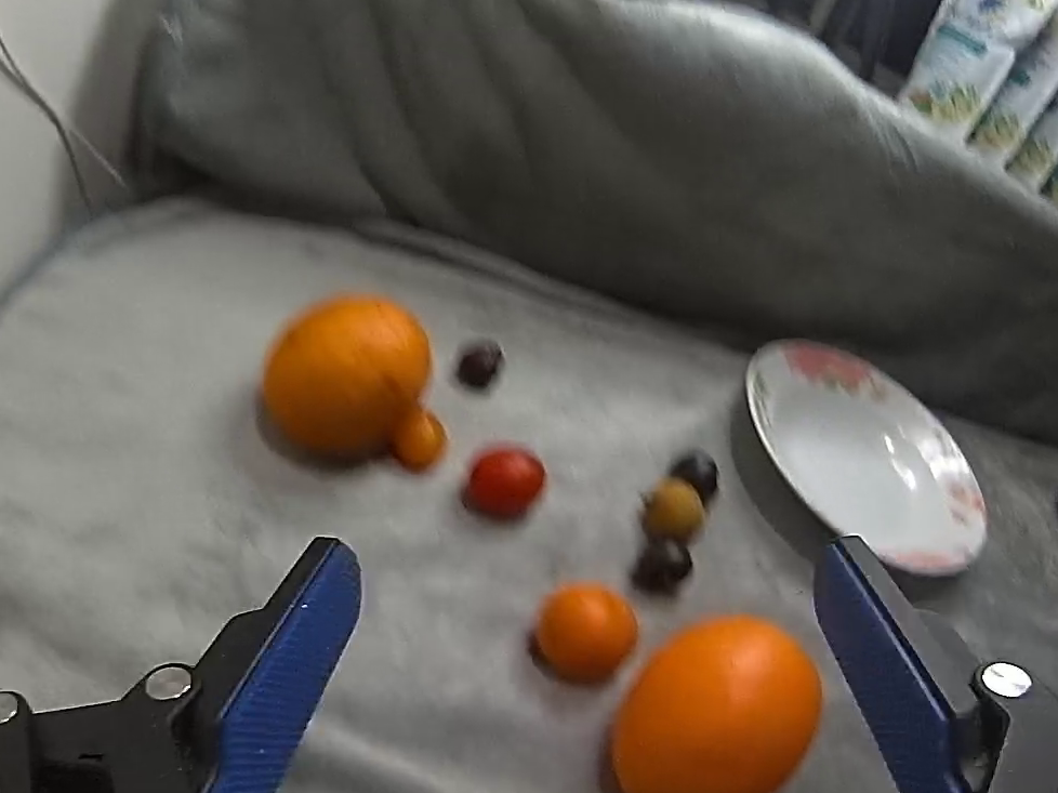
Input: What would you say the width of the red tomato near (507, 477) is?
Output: 30 mm
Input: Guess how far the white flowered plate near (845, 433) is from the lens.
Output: 409 mm
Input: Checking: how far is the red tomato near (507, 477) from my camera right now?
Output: 265 mm
